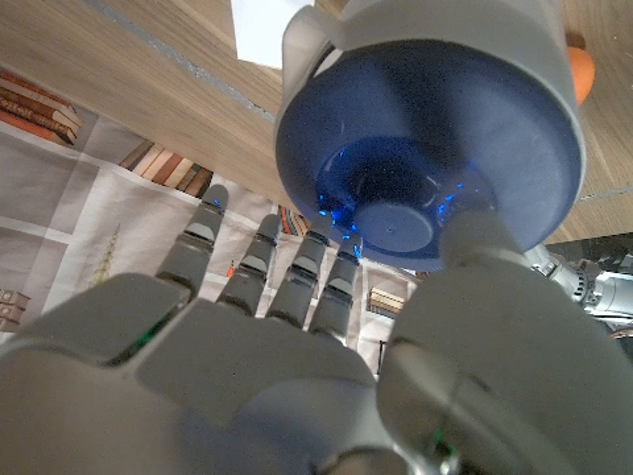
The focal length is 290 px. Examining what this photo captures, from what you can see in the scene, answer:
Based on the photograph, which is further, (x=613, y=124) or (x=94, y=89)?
(x=94, y=89)

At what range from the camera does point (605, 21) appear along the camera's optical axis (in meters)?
0.335

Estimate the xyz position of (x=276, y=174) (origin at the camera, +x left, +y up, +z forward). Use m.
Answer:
(0.097, 0.135, 0.695)

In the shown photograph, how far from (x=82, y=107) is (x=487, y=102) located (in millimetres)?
726

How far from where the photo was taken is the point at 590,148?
0.493 m

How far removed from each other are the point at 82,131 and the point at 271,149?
368 millimetres

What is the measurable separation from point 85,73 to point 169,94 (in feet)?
0.452

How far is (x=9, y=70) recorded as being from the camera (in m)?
0.499

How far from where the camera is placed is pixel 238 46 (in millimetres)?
412

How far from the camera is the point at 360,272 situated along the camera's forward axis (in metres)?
0.912

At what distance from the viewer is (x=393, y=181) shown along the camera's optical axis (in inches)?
5.33

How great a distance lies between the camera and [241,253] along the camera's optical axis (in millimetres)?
722

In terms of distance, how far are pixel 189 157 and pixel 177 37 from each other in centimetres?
29.3

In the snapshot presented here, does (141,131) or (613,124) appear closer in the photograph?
(613,124)

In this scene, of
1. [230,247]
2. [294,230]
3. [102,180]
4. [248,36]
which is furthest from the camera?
[294,230]

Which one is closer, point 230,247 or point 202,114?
point 202,114

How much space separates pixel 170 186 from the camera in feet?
2.131

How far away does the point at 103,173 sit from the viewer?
571mm

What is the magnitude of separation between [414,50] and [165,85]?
20.15 inches

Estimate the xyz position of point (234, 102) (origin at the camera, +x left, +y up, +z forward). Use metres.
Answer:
(0.142, 0.212, 0.505)

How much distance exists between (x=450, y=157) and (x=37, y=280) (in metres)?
0.647

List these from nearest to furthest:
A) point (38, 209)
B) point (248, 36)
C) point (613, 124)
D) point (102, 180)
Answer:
point (248, 36), point (613, 124), point (38, 209), point (102, 180)

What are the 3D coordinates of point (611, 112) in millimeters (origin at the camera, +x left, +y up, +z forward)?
(-404, 157, 431)
